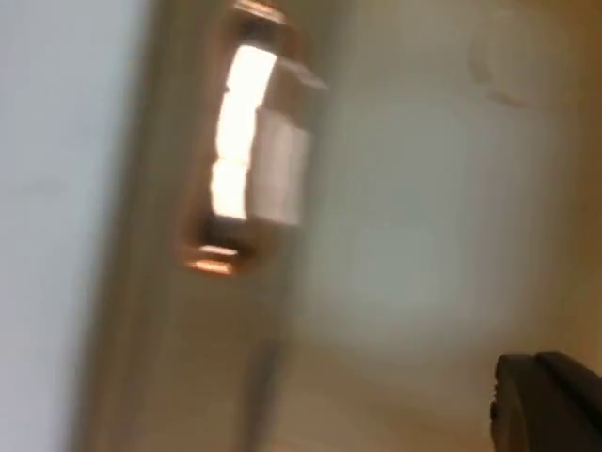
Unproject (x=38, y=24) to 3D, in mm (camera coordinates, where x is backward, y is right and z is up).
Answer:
(-310, -142, 113)

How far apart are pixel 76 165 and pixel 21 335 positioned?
97mm

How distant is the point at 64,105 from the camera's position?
12.32 inches

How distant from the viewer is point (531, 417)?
95mm

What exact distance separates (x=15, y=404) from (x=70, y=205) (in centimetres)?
11.1

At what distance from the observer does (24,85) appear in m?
0.313

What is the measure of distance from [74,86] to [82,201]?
62mm

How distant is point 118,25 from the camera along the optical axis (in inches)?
12.19

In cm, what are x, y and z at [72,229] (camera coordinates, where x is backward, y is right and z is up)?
(-31.4, -12.5, 0.4)

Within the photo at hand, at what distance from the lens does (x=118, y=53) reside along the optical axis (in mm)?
309

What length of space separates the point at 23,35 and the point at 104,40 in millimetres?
43

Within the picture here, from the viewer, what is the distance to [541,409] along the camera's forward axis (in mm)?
95

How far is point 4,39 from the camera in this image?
0.307 m

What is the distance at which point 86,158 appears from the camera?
0.313 metres

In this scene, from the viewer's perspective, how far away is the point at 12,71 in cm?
31.1

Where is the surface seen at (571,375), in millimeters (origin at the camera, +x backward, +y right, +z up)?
(-106, 49, -25)
